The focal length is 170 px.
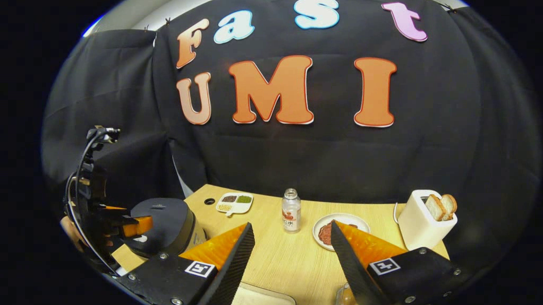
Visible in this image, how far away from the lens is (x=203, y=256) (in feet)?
0.284

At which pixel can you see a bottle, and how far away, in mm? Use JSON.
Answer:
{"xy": [291, 211], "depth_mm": 488}

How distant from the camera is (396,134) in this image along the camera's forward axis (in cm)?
53.2

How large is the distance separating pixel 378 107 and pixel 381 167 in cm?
28.2

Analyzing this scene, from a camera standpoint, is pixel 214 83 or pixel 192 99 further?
pixel 192 99

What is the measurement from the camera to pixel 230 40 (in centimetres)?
61.1

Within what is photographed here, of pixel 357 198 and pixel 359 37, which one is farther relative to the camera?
pixel 357 198

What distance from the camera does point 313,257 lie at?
40.7 centimetres

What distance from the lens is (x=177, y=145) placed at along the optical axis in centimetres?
96.4

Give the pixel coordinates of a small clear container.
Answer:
(346, 297)

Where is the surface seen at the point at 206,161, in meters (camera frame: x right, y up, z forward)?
(-0.374, -0.059, 0.923)

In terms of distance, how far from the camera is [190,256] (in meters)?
0.085

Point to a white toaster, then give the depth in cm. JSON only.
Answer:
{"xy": [423, 220], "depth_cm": 28.6}

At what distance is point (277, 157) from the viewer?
751mm

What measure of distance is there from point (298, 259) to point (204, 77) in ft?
3.079

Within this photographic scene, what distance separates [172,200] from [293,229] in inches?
15.78

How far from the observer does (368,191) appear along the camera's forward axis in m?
0.651

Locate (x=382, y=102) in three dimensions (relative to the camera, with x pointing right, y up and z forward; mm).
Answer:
(411, 217, 514)

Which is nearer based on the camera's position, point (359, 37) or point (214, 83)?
point (359, 37)

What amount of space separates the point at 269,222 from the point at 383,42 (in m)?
0.918
